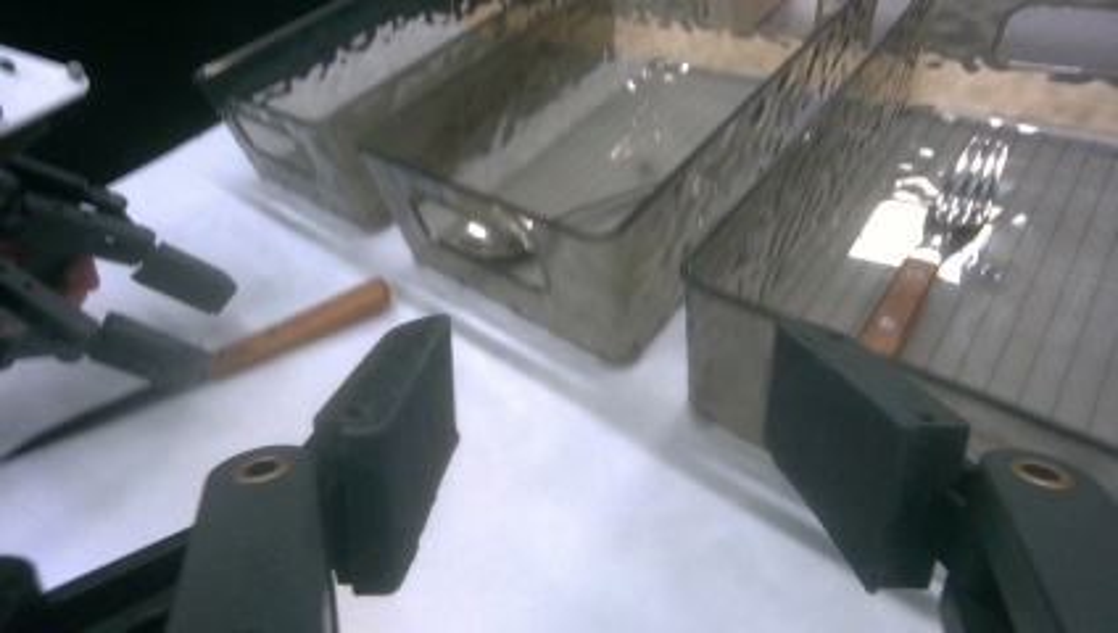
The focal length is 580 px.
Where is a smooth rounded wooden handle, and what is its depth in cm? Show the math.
Position in the image: (359, 301)
Edge pixels: (210, 371), (388, 290)
Size in pixels = √((388 − 210)² + (371 − 290)²) = 196 px
Actual size ≈ 9.7 cm
Depth = focal length × actual size / size in pixels = 580 × 9.7 / 196 = 28.7 cm
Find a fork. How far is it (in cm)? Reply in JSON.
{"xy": [961, 209], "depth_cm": 27.9}
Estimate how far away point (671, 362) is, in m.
0.250
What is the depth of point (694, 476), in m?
0.214
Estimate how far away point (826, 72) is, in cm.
29.4
